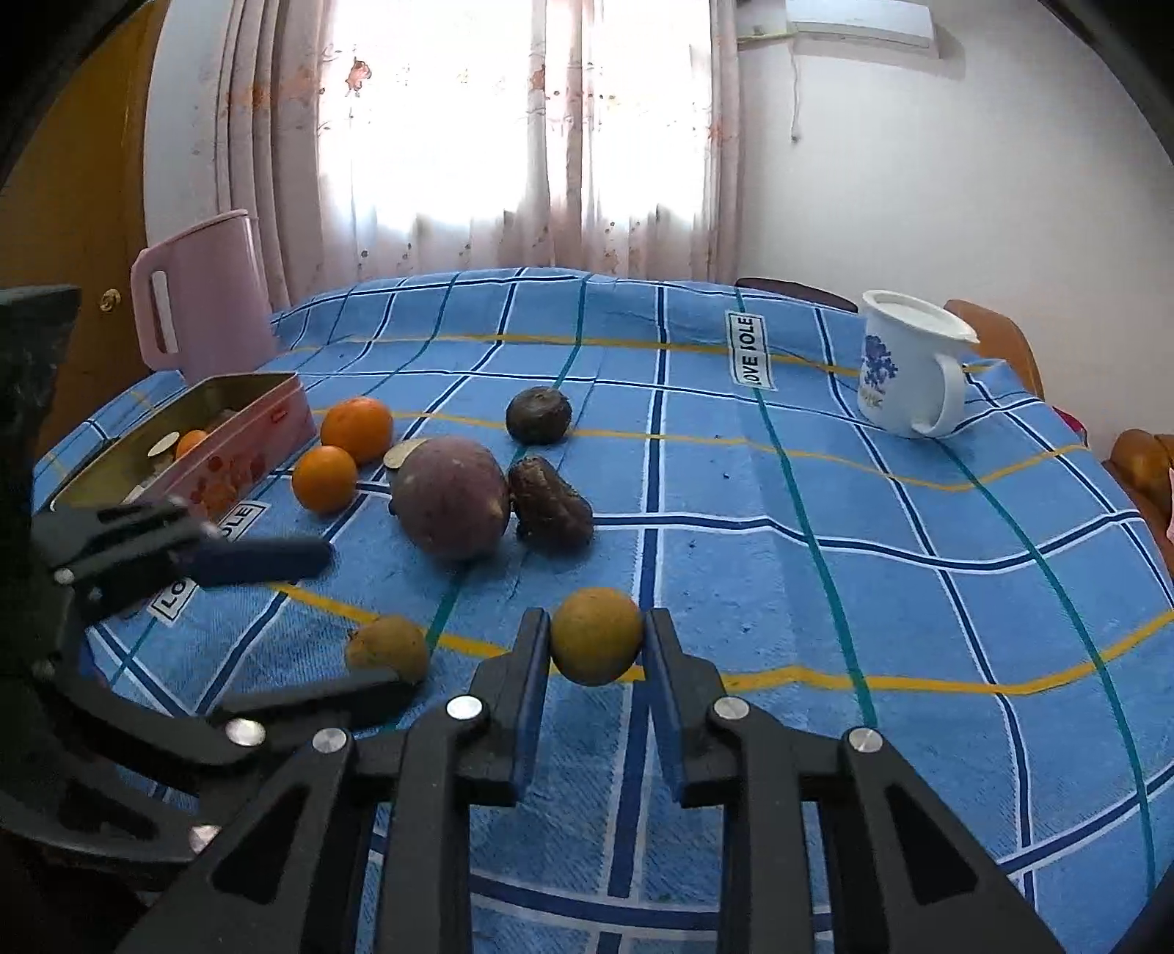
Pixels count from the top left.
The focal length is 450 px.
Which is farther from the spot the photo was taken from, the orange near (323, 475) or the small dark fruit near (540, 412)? The small dark fruit
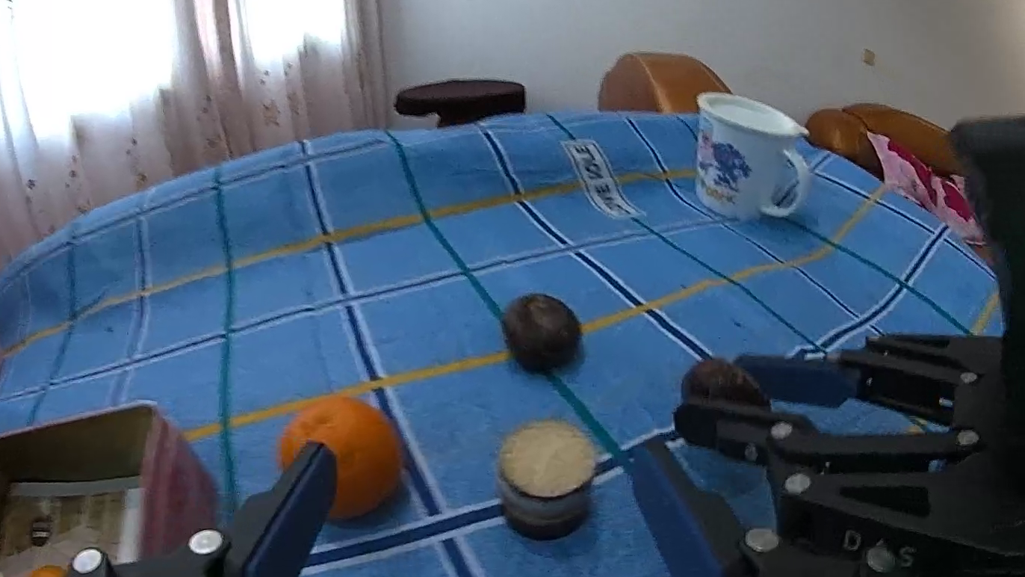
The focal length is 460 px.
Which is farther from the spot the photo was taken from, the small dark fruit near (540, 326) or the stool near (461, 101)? The stool
